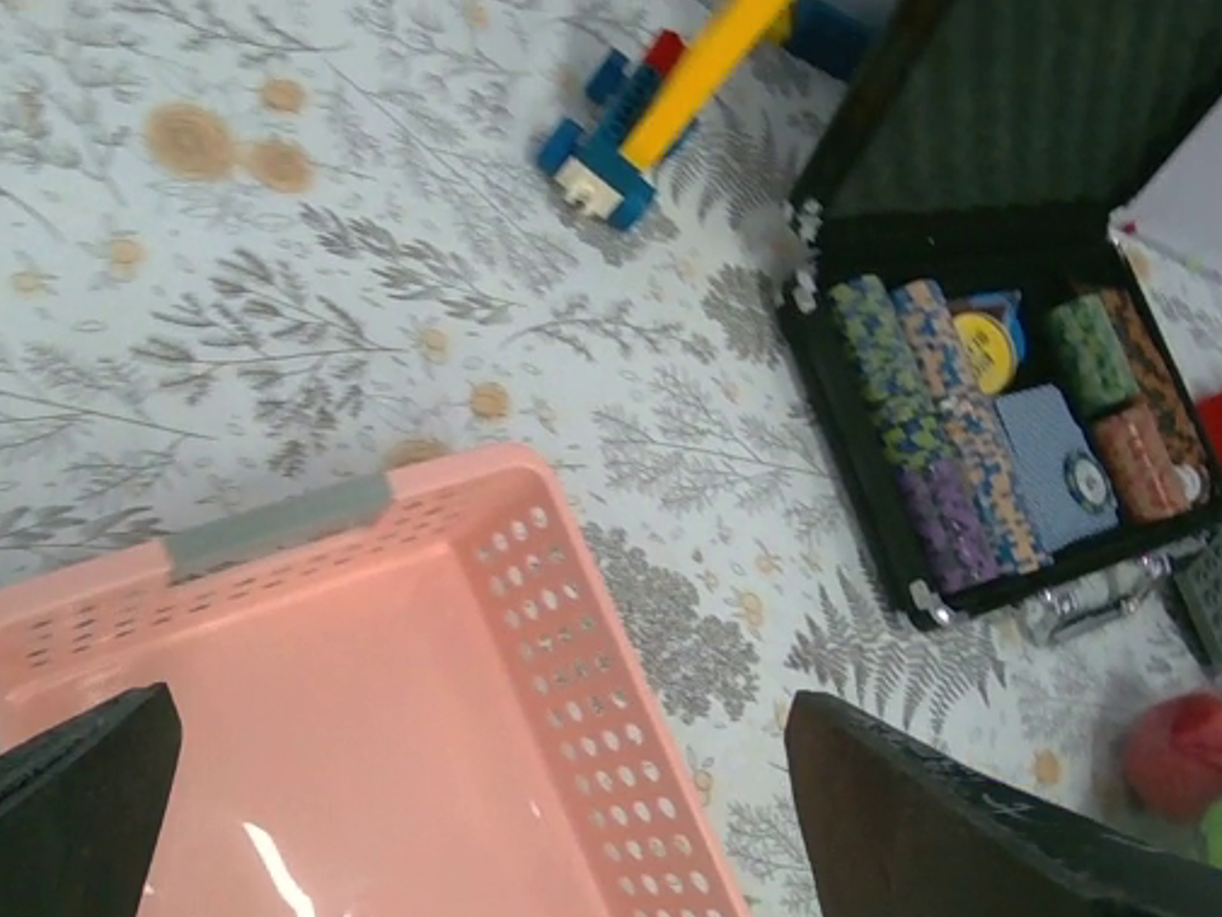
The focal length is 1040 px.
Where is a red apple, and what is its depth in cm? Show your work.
Position in the image: (1196, 746)
Opposite edges: (1166, 699), (1218, 795)
Size in pixels = √((1218 - 1166)² + (795 - 699)²) = 109 px
Real size ≈ 5.9 cm
Depth = focal length × real size / size in pixels = 1040 × 5.9 / 109 = 56.3 cm
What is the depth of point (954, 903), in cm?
9.6
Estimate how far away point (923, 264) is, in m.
0.59
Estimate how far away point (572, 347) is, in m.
0.52
